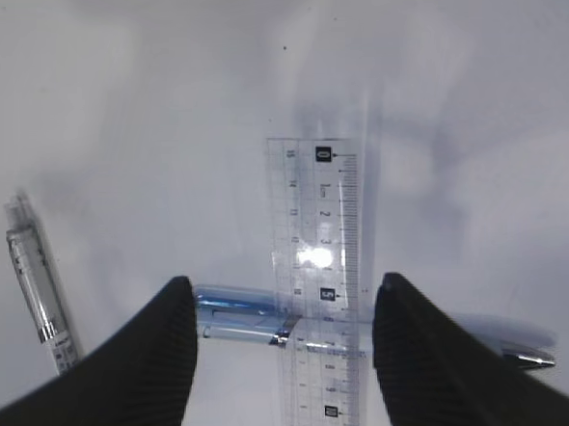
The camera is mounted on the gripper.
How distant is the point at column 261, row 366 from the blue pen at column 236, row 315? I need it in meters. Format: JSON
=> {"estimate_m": 0.03}
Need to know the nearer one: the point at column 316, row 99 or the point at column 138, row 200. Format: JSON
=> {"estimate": "point at column 316, row 99"}
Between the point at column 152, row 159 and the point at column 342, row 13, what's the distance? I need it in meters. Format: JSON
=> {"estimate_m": 0.09}
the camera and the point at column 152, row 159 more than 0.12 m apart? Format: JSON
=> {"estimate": true}
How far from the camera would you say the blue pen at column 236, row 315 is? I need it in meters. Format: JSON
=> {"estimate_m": 0.18}
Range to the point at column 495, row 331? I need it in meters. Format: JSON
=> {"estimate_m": 0.16}
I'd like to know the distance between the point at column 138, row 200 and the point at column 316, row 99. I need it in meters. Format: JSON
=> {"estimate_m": 0.08}
